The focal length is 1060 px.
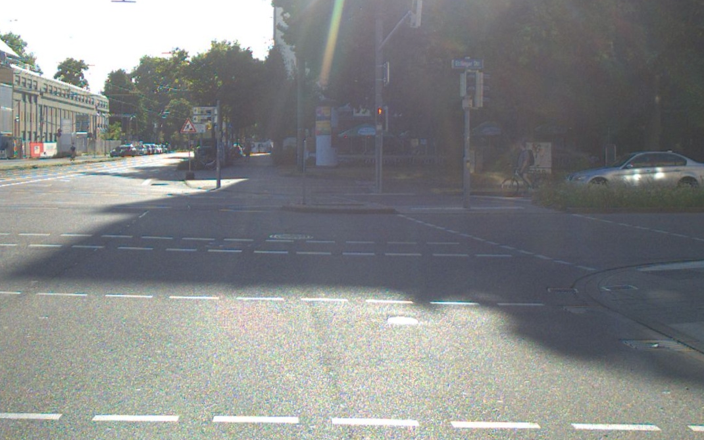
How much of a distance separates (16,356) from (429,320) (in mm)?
3926

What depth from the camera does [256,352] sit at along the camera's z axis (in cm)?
837

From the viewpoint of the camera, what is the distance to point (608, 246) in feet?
58.2

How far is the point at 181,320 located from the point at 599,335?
376cm

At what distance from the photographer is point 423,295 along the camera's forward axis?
11.9m

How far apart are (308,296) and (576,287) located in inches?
134

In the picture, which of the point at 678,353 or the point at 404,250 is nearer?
the point at 678,353

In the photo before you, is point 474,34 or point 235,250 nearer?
point 235,250

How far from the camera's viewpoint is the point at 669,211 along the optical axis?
24520 millimetres

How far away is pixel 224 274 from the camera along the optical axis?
43.8 feet

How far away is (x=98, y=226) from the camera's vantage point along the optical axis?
19669mm

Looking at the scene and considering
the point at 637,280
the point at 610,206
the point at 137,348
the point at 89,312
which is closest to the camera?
the point at 137,348

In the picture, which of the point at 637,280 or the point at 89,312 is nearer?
the point at 89,312

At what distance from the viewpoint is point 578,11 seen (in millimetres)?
42454

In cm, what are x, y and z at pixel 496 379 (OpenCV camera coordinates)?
(102, 107, 765)

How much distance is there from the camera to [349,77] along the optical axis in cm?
4585

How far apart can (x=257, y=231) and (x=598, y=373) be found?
12383 mm

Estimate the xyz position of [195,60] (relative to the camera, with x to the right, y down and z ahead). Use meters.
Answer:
(-11.47, -11.07, 76.62)

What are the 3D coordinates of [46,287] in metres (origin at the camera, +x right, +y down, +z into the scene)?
(-3.38, 0.72, 11.67)

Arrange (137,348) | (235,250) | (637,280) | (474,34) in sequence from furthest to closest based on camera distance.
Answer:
(474,34)
(235,250)
(637,280)
(137,348)

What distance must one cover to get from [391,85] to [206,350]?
138 ft

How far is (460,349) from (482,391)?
1479 millimetres

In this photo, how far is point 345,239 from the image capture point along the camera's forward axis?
18.4 meters
